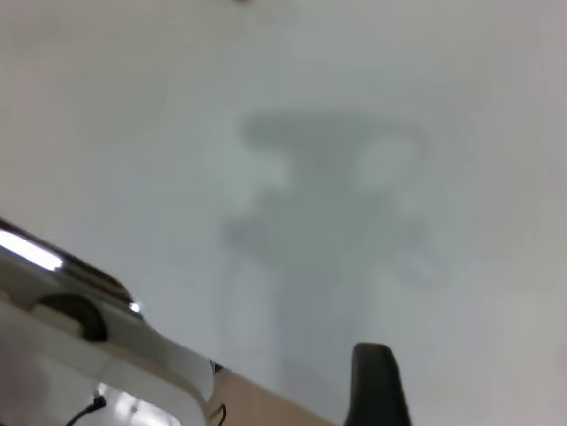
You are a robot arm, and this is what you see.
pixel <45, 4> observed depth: 453 mm.
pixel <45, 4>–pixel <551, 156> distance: 417 mm.
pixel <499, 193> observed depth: 500 mm.
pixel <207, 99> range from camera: 471 mm.
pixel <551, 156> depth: 499 mm.
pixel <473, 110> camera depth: 488 mm.
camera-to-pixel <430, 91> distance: 483 mm.
